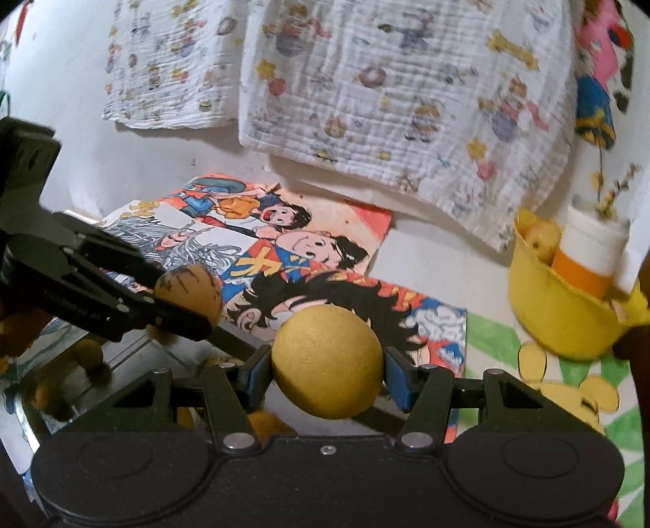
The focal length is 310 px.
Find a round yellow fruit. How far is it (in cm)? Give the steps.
Location: (326, 354)
Opposite edges: (273, 369), (382, 355)
Size in the image = √((382 − 273)² + (369 − 355)²) = 110 px
Actual size ≈ 4.5 cm
Depth = focal length × actual size / size in the image = 310 × 4.5 / 110 = 12.7 cm
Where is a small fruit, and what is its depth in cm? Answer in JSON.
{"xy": [542, 237], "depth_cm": 29.4}
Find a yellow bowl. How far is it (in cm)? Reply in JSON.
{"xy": [576, 325], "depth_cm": 22.5}
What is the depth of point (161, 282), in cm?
18.9
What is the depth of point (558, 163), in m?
0.287
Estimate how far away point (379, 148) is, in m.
0.387
